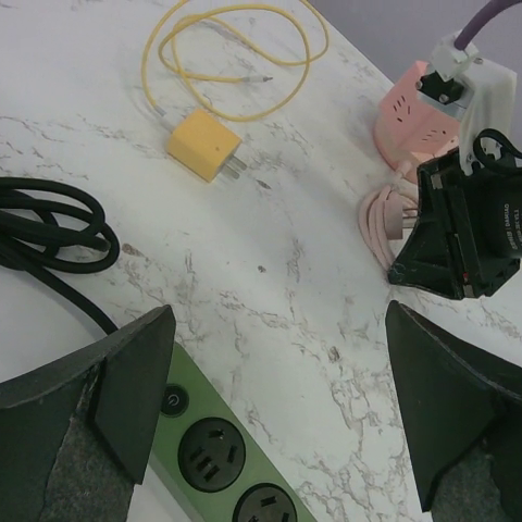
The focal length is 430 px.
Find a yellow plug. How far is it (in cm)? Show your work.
Position in the image: (201, 141)
Endpoints: (178, 126), (225, 161)
Span in the image = √((225 - 178)² + (161 - 126)²) = 59 px
Real span ≈ 4.3 cm
Distance from the camera = focal length · real span / span in the image = 430 · 4.3 / 59 = 31.3 cm
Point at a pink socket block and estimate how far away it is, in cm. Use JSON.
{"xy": [413, 133], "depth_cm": 39.9}
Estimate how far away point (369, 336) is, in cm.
34.2
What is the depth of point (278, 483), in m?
0.233
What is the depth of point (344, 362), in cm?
32.1
